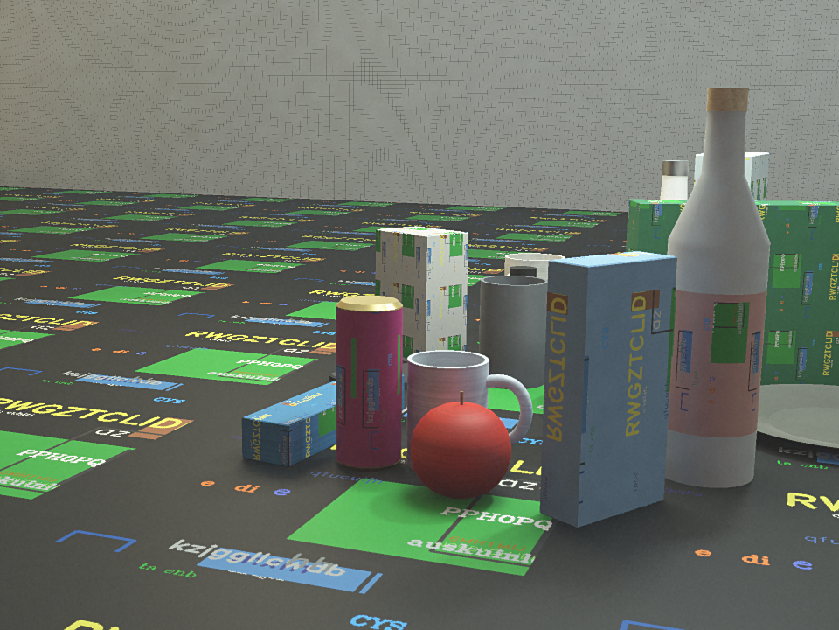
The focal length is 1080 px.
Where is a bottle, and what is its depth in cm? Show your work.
Position in the image: (717, 311)
Edges: (716, 487), (720, 88)
Span in the image = √((720 - 716)² + (487 - 88)²) = 399 px
Actual span ≈ 30.2 cm
Distance = focal length · actual span / span in the image = 1080 · 30.2 / 399 = 81.7 cm
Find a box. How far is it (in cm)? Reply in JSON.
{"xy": [426, 284], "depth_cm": 119.8}
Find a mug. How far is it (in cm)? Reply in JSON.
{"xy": [514, 327], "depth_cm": 110.6}
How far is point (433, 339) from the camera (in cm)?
121.7
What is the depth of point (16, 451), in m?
0.893
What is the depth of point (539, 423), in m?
0.996
